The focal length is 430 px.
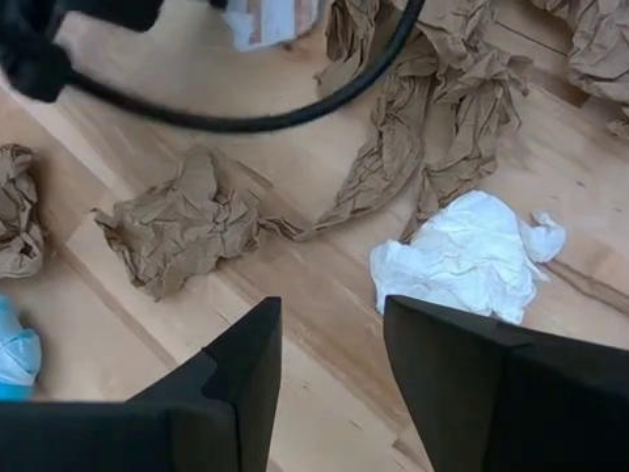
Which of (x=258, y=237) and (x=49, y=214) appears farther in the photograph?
(x=49, y=214)

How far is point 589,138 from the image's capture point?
20.1cm

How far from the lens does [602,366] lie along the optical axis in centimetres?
5.2

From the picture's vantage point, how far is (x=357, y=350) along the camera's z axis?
205 mm

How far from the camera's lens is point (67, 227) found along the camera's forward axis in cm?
24.8

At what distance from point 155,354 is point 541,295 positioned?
0.635 feet

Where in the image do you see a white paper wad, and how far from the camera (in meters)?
(468, 256), 0.183 meters

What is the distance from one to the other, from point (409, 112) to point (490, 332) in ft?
0.521

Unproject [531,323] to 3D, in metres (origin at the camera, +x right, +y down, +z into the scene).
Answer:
(0.096, 0.039, 0.193)

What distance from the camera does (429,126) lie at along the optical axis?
0.702 ft

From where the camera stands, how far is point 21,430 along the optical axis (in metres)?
0.035

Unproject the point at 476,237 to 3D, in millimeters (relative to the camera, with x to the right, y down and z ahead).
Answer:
(68, 1, 184)

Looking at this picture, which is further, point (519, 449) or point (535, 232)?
point (535, 232)

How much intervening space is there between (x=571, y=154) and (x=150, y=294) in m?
0.216

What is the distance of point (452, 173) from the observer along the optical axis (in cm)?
19.5

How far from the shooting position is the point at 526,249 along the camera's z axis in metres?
0.184

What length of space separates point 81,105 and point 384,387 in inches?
9.61

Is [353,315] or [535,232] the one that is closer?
[535,232]
